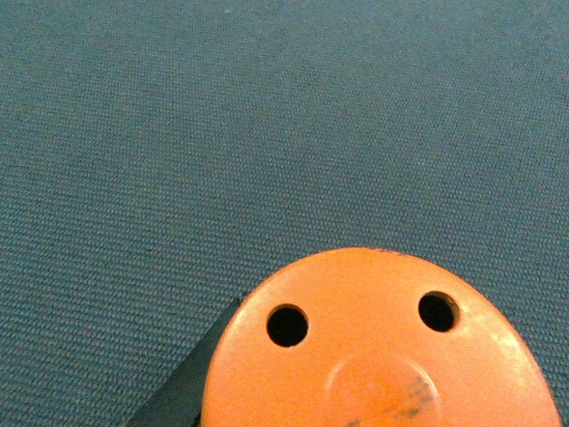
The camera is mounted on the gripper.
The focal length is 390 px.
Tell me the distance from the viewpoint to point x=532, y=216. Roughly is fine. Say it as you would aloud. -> One hundred sixty-one millimetres.
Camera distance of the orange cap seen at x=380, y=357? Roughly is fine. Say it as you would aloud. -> Sixty-five millimetres.
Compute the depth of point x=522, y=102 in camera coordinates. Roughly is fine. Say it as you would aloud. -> Two hundred one millimetres.
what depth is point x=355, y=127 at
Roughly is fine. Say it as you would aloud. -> One hundred eighty-five millimetres.
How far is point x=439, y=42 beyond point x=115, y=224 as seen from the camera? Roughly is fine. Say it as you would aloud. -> Seventy-six millimetres.
